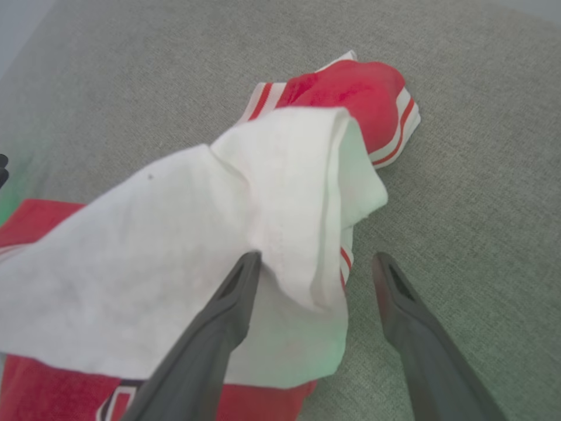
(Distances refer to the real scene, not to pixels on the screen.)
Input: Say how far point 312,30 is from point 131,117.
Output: I'd say 17 cm.
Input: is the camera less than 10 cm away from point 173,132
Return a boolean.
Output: False
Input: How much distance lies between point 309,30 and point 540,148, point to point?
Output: I'd say 18 cm.
